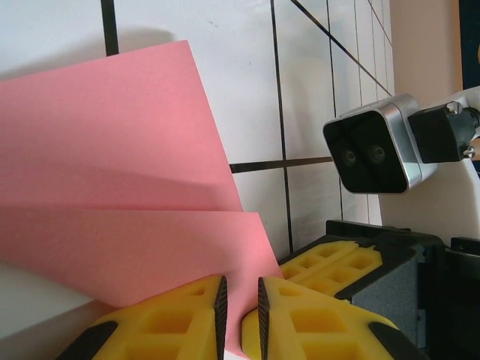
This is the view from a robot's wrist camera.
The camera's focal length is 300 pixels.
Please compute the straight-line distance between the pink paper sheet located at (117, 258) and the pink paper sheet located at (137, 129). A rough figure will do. 3 centimetres
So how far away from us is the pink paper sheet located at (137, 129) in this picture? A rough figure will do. 8 centimetres
